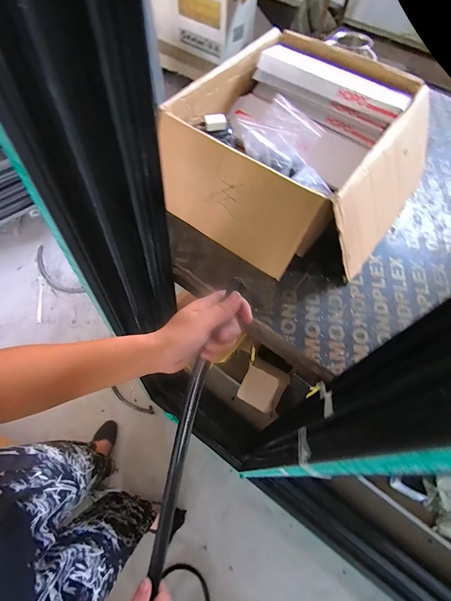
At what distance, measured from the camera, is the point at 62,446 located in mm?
667

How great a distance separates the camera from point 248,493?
1.212 m

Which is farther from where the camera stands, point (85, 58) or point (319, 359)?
point (319, 359)

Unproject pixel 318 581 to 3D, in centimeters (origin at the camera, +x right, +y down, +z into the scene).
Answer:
(34.8, 104.9, 108.1)

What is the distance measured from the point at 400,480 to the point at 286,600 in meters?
0.600

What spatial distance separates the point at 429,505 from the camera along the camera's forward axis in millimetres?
1043

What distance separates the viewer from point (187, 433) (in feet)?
1.325

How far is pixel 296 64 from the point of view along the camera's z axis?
81.2 centimetres

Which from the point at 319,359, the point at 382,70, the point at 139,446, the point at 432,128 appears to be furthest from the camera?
the point at 139,446

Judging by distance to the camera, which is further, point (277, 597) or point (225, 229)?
point (277, 597)

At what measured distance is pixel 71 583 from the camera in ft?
1.512

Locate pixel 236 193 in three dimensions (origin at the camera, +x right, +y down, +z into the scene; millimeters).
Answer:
(24, -233, 629)

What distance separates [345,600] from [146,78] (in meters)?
1.606

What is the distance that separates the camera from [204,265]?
2.323ft

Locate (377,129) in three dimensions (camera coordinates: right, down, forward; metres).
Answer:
(0.402, -0.453, 0.767)

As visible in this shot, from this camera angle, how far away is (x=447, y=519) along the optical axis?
3.390 ft

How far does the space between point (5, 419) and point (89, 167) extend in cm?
32.9

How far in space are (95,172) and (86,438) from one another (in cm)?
117.1

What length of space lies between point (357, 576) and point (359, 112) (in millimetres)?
1571

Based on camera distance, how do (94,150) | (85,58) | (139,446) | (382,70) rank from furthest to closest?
(139,446) → (382,70) → (94,150) → (85,58)

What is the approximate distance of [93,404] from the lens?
1.276 meters

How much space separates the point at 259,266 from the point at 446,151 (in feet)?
2.692

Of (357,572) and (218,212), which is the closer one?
(218,212)
